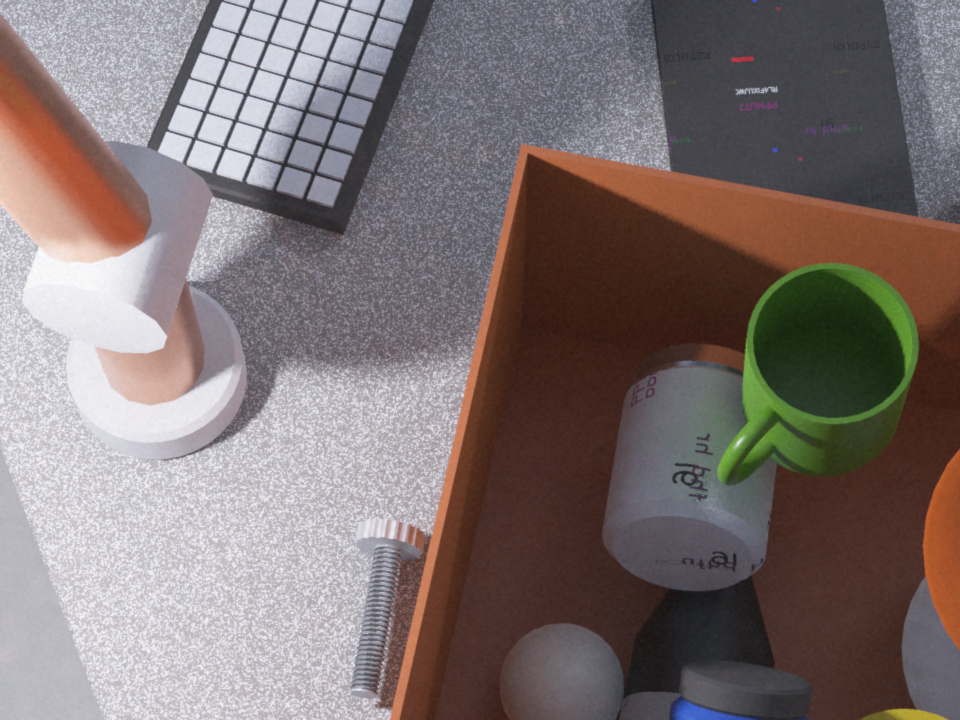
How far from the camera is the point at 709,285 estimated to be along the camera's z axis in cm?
130.9

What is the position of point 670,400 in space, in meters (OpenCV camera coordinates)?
(0.099, 0.021, 1.253)

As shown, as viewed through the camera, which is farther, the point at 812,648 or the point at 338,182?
the point at 338,182

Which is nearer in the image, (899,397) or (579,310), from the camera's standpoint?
(899,397)

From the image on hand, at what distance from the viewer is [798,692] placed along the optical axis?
1.159m

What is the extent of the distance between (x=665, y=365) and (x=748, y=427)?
0.119 metres

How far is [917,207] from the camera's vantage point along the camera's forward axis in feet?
4.745

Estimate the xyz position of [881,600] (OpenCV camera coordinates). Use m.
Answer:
(0.224, 0.134, 1.347)

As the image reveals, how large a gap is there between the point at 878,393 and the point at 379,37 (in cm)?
41.2

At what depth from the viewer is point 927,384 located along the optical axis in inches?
53.83

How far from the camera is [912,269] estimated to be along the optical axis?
48.90 inches

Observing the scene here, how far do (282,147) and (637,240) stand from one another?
0.269m

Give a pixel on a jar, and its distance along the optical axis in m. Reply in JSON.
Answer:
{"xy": [678, 475], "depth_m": 1.223}

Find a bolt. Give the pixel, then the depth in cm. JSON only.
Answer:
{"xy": [380, 594], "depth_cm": 132.6}

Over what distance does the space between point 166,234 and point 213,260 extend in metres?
0.219

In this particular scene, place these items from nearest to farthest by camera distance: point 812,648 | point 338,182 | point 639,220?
1. point 639,220
2. point 812,648
3. point 338,182

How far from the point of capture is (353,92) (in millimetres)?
1458

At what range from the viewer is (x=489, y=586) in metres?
1.350

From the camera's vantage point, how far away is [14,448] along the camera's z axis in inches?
54.57
